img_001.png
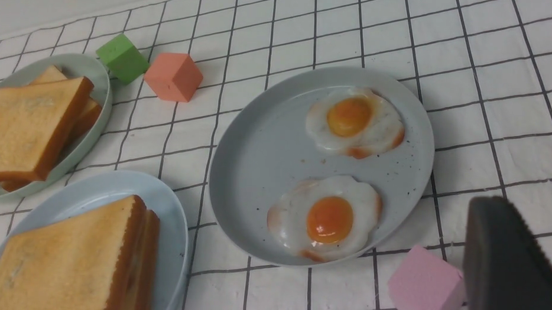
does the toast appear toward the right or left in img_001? left
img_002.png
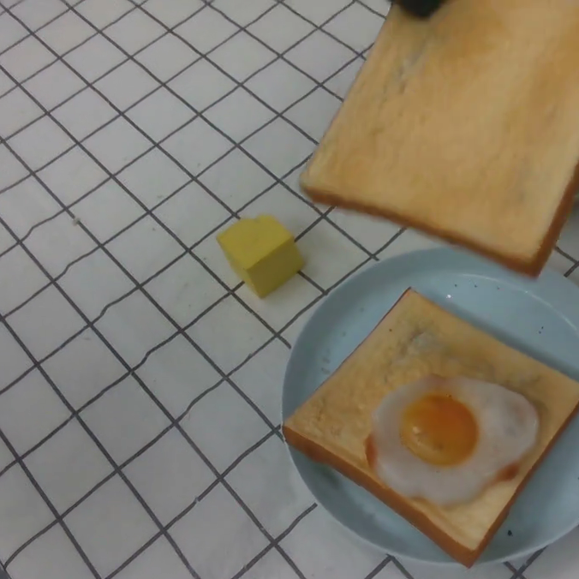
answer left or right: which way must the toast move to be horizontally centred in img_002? left
